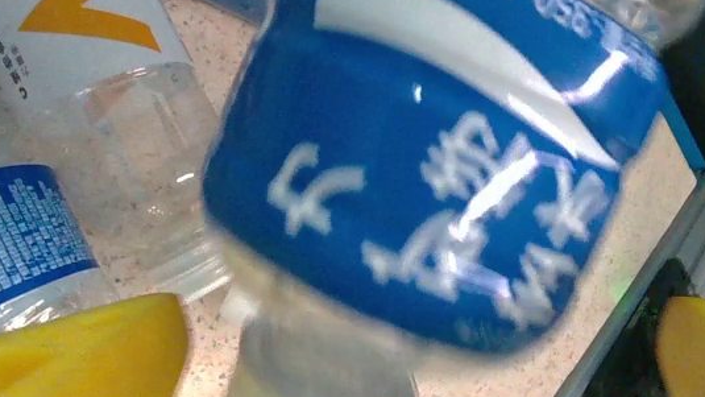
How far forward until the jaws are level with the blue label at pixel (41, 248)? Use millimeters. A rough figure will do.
57 millimeters.
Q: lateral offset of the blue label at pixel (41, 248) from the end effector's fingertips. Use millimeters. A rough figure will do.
120 millimeters left.
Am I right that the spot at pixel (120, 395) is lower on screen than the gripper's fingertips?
Yes.
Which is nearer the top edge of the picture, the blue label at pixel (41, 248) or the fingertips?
The blue label at pixel (41, 248).
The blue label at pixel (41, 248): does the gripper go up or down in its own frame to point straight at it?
Down.
